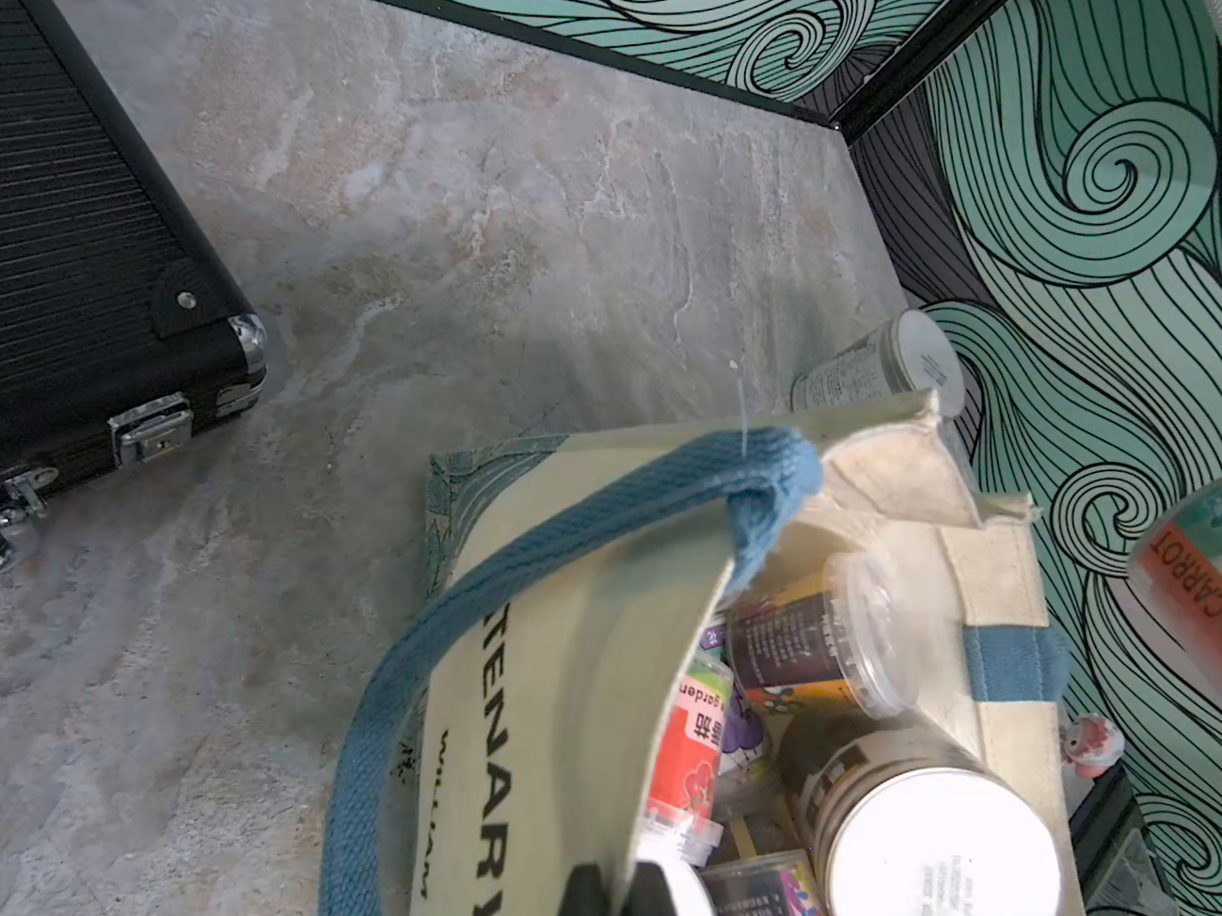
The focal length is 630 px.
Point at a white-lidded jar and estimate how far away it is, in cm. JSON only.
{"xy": [937, 860], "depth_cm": 22.9}
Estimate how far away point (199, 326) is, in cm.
24.3
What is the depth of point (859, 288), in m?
0.65
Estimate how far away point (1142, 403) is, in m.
0.61
